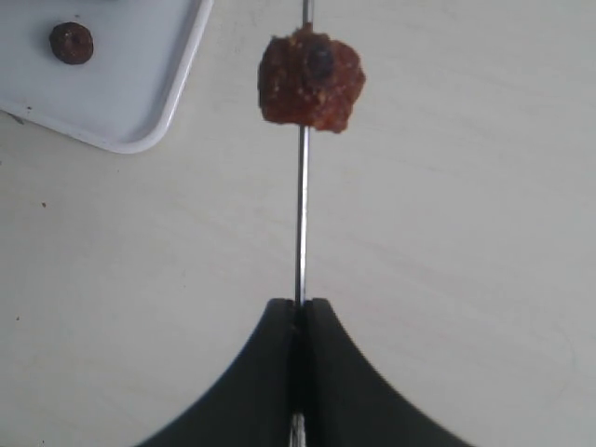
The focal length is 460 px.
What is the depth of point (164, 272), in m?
0.30
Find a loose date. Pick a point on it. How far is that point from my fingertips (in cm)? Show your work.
Where the fingertips would meet: at (294, 328), depth ≈ 12.0 cm
Loose date: at (71, 44), depth ≈ 29.2 cm
Forward = object depth - fingertip depth = 29.2 - 12.0 = 17.2 cm
Right of the fingertips ≈ -14.1 cm
Down from the fingertips ≈ -13.4 cm
Total distance = √(forward² + right² + down²) = √(17.2² + (-14.1)² + (-13.4)²) = 26.0 cm
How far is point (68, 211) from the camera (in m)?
0.31
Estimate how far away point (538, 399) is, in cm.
25.5
